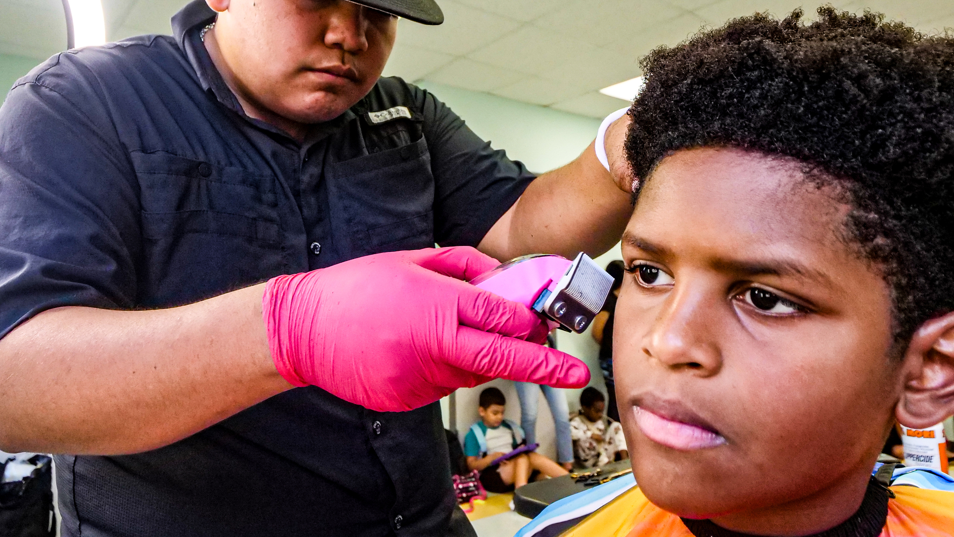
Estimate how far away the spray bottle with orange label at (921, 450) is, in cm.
135.8
